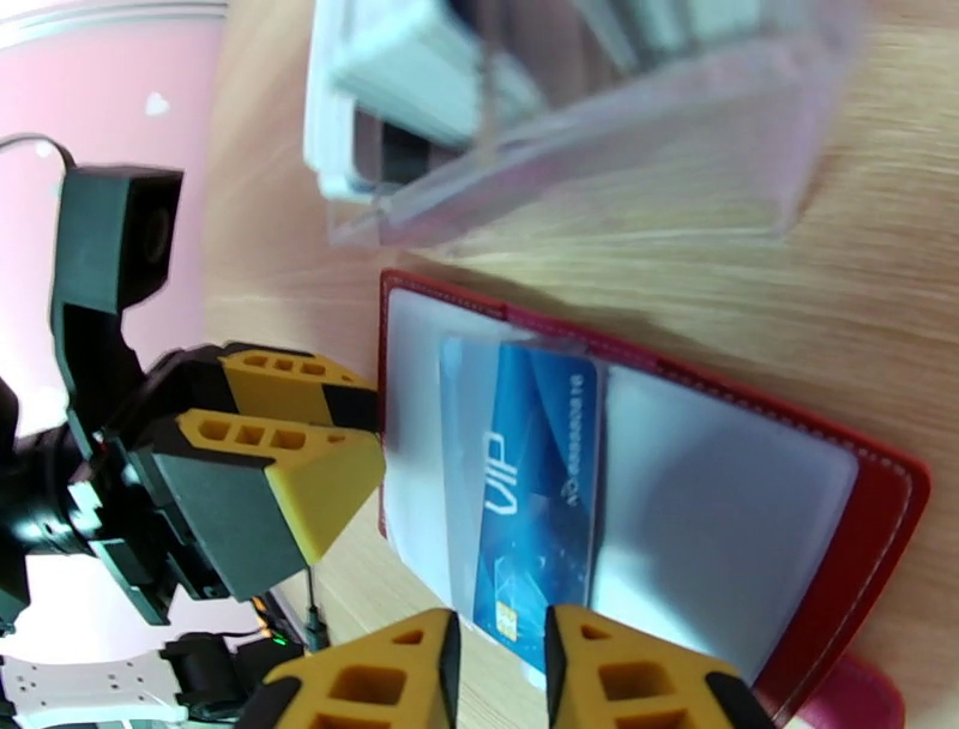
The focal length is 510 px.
Query: If this shot were displayed mirrored, like a selfie preview, is the blue vip card at 537,437 on the right or left of the wallet?
Result: Right
Query: When swapping the wallet and the blue vip card at 537,437, which object travels toward the right of the frame: the blue vip card at 537,437 or the wallet?
Result: The blue vip card
Query: Does the left side of the frame lie nearer to the dark red card holder at 891,489 than the right side does?
Result: No
